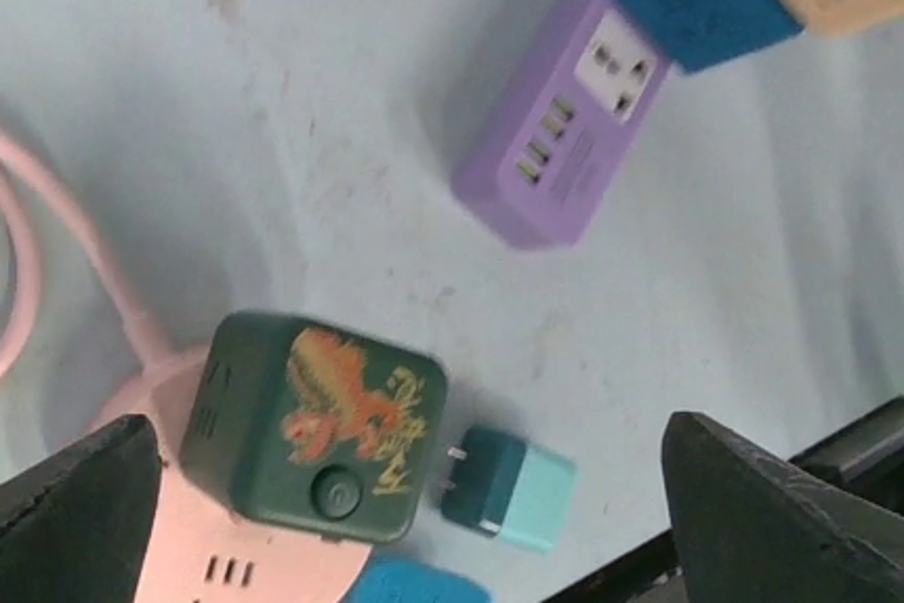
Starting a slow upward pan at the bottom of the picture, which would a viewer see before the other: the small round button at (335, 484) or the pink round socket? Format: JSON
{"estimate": "the pink round socket"}
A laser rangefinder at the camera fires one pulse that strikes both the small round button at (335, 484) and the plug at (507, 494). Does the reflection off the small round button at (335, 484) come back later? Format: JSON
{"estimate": "no"}
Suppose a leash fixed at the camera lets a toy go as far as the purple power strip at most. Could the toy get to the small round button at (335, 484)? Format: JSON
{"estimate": "yes"}
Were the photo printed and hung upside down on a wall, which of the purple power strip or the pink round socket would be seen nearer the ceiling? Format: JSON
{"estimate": "the pink round socket"}
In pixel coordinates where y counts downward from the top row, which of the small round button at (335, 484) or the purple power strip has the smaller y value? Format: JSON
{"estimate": "the purple power strip"}
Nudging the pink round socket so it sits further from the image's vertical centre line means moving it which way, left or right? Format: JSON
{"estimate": "left"}
